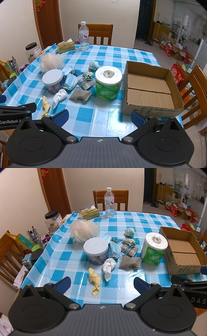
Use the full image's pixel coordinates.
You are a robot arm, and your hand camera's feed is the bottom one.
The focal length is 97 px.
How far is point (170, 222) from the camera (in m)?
0.61
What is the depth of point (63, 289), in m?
0.11
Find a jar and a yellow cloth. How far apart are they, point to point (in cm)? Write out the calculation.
Jar: pixel (95, 250), depth ≈ 35.8 cm
Yellow cloth: pixel (95, 281), depth ≈ 33.1 cm
Difference across the image ≈ 11.0 cm
Depth difference = 35.8 − 33.1 = 2.7 cm
Total distance = √(difference across the image² + depth difference²) = √(11.0² + 2.7²) = 11.3 cm
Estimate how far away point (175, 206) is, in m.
2.14
